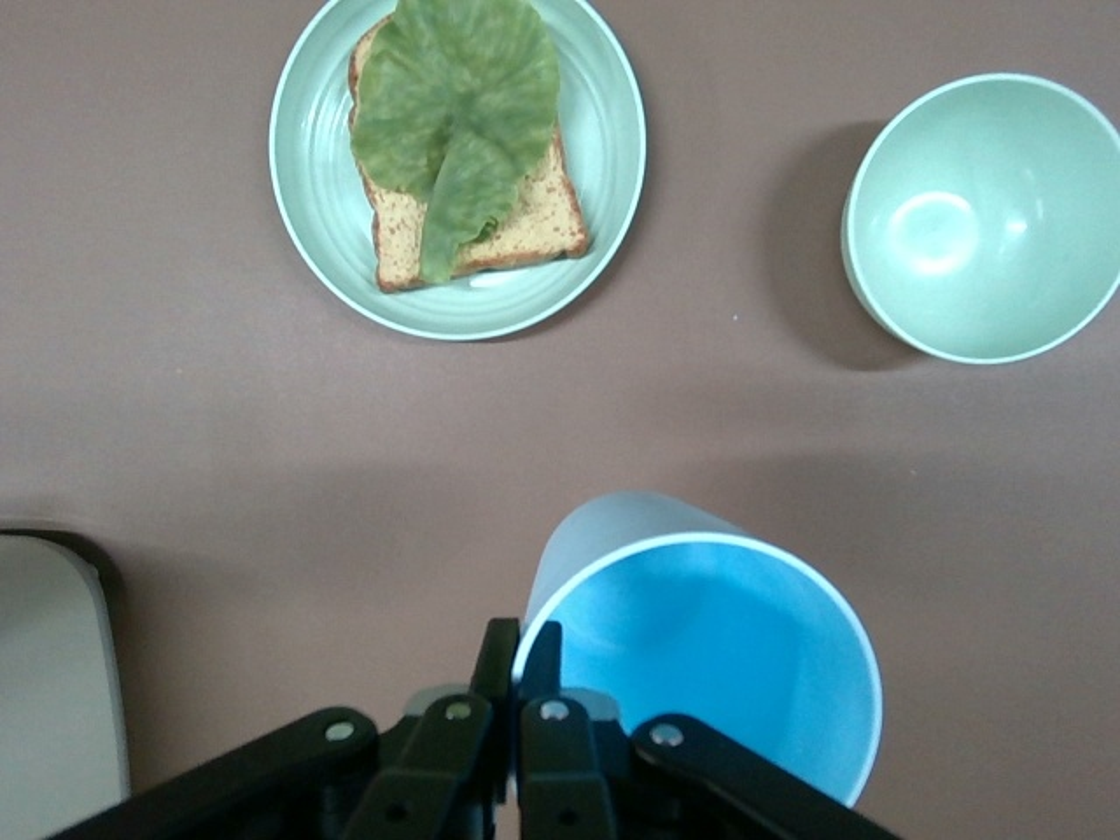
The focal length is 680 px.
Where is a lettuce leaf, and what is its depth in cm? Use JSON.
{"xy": [461, 77], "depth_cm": 34.7}
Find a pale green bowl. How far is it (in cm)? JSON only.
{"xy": [982, 237], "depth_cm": 36.3}
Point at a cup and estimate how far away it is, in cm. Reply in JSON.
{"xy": [686, 616], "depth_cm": 21.1}
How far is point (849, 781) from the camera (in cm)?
13.3
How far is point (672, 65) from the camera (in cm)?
36.8
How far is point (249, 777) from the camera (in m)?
0.10
